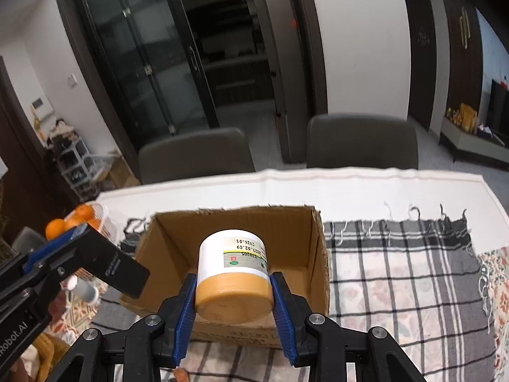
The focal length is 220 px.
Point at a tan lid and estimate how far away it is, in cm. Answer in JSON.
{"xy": [234, 298], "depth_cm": 9.2}
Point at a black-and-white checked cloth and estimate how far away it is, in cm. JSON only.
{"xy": [398, 261], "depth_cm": 30.9}
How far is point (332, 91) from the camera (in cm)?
98.4
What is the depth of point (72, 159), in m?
1.356
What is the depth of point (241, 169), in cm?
58.3
